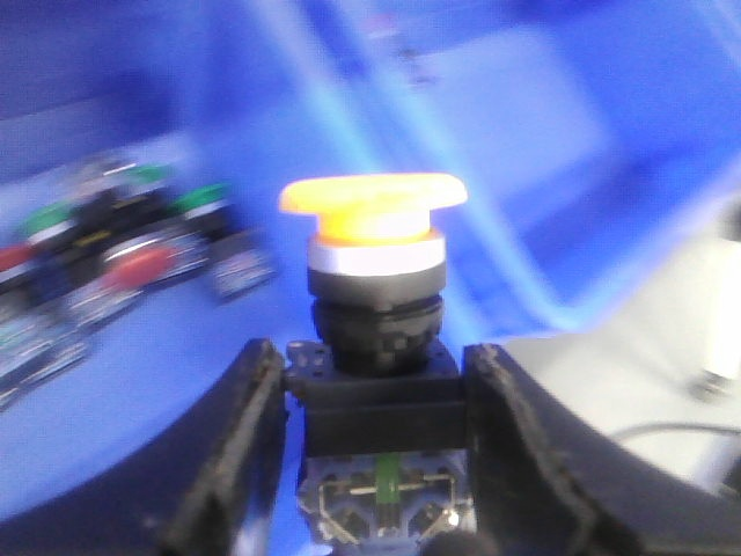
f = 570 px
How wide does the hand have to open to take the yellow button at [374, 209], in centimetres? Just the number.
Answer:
1.2
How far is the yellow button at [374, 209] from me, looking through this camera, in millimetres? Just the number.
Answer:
98
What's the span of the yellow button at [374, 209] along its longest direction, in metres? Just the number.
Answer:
0.029
